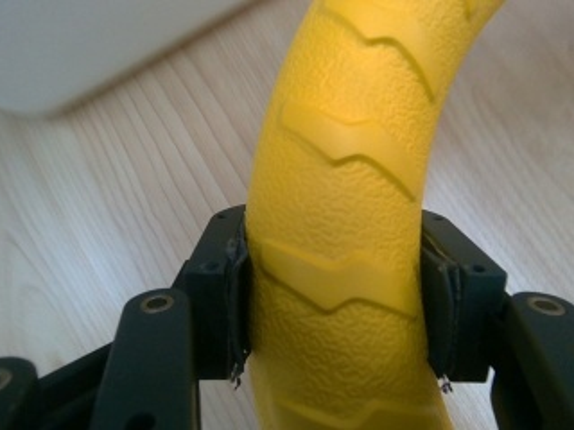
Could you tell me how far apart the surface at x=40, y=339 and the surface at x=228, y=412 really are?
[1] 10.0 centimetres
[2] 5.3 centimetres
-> [1] 10.0 centimetres
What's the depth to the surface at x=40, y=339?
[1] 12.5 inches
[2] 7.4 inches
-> [2] 7.4 inches
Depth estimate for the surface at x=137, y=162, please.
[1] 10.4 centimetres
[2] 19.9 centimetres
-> [2] 19.9 centimetres
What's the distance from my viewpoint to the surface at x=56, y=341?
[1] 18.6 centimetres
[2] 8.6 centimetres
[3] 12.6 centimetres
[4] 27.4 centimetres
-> [1] 18.6 centimetres
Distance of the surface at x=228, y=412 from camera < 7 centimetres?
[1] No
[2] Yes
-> [1] No
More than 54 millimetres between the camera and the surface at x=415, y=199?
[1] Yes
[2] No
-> [1] Yes
